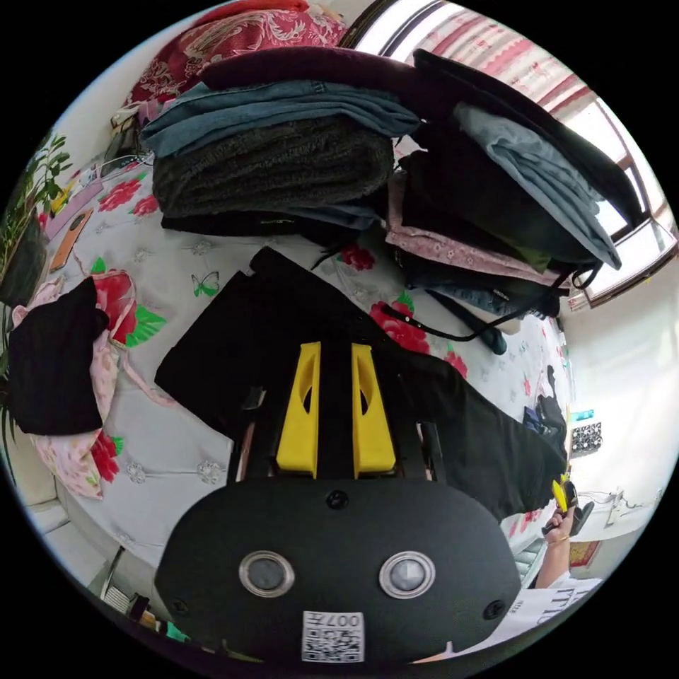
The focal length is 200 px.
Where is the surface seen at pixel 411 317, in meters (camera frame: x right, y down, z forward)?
(0.173, -0.066, 0.473)

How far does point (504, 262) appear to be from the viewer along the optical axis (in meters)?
0.288

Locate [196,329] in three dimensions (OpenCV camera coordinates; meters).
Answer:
(-0.249, -0.026, 0.287)

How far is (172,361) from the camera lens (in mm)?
256

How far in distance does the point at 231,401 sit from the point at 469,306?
616 mm

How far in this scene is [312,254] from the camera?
42.8cm

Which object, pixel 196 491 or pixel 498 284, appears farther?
pixel 498 284

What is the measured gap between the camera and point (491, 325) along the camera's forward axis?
1.572ft

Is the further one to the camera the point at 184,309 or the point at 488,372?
the point at 488,372

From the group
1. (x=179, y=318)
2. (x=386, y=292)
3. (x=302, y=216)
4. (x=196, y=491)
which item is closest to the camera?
(x=196, y=491)

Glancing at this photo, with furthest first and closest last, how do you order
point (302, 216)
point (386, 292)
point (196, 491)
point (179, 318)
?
point (386, 292) → point (302, 216) → point (179, 318) → point (196, 491)

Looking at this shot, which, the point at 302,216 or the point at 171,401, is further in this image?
the point at 302,216

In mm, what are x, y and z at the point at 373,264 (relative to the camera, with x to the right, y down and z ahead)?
(81, -206, 490)

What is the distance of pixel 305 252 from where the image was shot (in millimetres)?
423

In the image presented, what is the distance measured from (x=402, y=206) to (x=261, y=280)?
0.979 ft

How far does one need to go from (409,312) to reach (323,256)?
0.251 meters

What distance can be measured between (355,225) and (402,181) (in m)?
0.139

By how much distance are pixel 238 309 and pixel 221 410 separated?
17.4 centimetres

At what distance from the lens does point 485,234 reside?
273mm

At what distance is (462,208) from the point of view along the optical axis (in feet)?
0.820

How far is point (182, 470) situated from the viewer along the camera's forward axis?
21.5 cm

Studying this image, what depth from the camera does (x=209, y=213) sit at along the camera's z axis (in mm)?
301

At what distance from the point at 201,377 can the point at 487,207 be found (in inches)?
21.01
